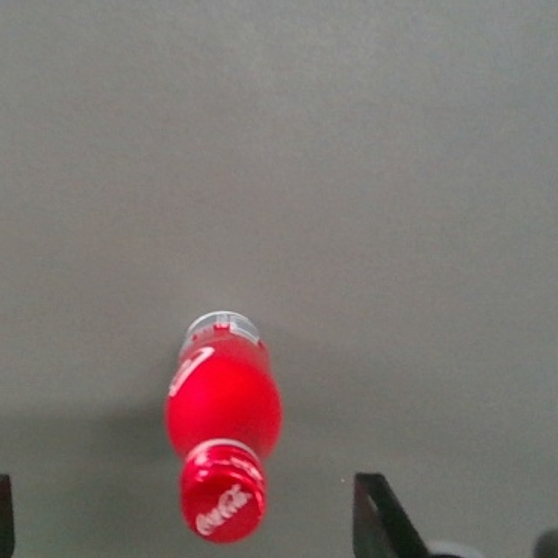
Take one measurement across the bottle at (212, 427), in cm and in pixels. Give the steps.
Real size ≈ 4.5 cm
Edges: (167, 427), (280, 427)
Size in pixels = 280 − 167 = 113 px
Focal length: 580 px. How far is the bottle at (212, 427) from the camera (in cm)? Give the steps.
Distance = focal length × real size ÷ size in pixels = 580 × 4.5 ÷ 113 = 23.1 cm
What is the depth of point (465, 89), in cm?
34.2
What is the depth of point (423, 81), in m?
0.341
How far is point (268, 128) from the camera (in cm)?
34.4
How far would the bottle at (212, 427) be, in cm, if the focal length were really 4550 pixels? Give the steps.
Distance = focal length × real size ÷ size in pixels = 4550 × 4.5 ÷ 113 = 181.2 cm
